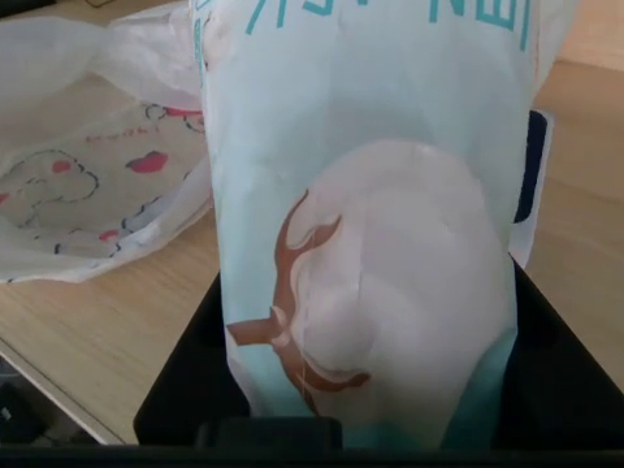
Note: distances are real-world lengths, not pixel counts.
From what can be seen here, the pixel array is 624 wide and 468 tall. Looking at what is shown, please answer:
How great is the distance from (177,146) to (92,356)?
187 mm

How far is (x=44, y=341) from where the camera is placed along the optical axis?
24.5cm

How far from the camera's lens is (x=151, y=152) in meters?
0.359

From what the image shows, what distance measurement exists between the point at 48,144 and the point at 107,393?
0.253 m

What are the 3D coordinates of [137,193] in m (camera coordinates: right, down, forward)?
(-0.131, -0.031, 0.325)

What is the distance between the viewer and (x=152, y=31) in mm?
399

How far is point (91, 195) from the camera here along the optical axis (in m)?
0.328

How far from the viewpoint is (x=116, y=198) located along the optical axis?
0.323m

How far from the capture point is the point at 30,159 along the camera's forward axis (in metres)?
0.362

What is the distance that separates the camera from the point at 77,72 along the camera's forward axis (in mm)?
421

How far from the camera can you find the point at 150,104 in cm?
40.7

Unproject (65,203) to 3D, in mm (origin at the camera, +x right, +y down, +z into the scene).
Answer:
(-183, -23, 323)

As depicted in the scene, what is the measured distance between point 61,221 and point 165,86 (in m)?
0.165

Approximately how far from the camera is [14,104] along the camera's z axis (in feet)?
1.304

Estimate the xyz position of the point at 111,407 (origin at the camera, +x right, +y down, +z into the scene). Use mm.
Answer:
(-101, 87, 217)
